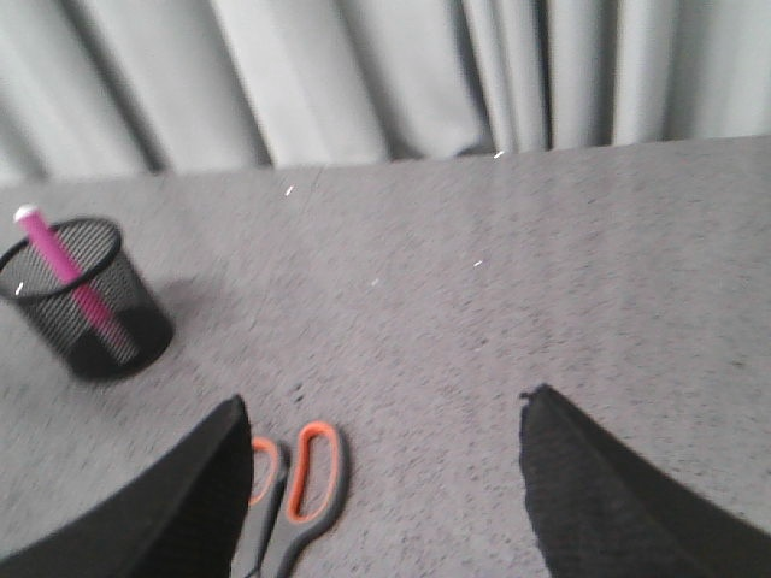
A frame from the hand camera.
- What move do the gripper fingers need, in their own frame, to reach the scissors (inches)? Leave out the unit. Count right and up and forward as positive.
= (-2.4, -6.9, +6.3)
